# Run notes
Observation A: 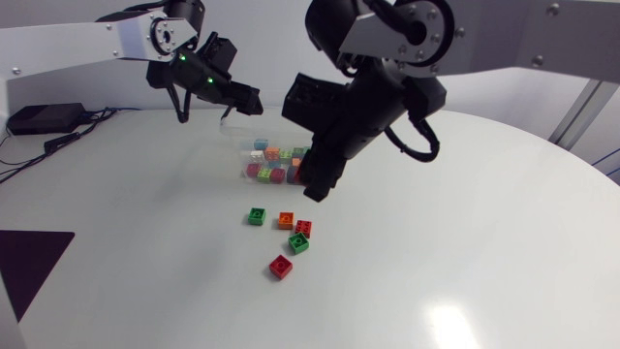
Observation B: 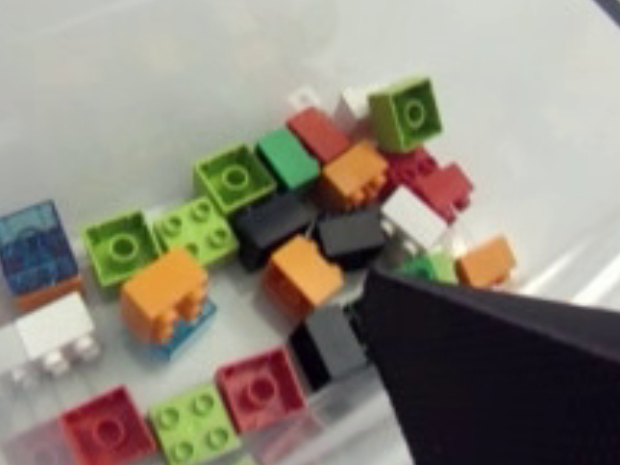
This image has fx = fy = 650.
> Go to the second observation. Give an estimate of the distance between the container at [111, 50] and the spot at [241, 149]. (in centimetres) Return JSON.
{"estimate_cm": 11.2}
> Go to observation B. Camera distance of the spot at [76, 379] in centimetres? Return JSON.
{"estimate_cm": 28.6}
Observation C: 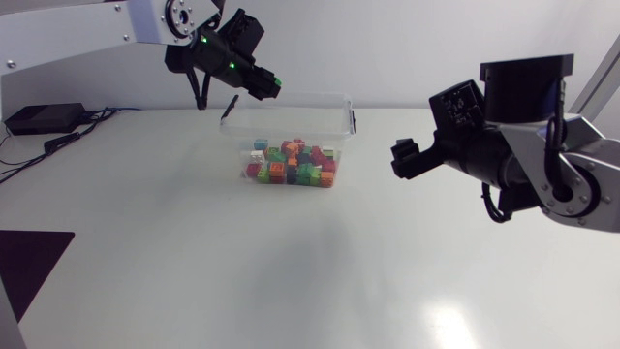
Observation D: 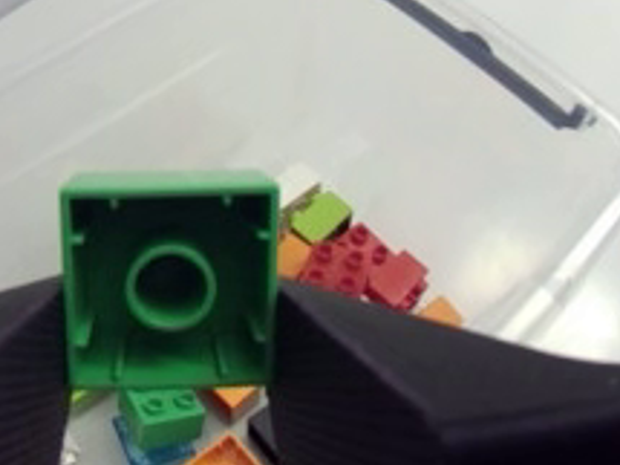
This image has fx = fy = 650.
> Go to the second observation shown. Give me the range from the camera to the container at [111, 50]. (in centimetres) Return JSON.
{"estimate_cm": 23.4}
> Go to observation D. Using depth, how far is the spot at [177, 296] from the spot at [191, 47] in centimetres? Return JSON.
{"estimate_cm": 18.3}
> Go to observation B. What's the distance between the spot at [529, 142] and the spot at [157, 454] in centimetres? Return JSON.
{"estimate_cm": 22.8}
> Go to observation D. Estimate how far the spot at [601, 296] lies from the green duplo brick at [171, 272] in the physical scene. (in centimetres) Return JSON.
{"estimate_cm": 34.5}
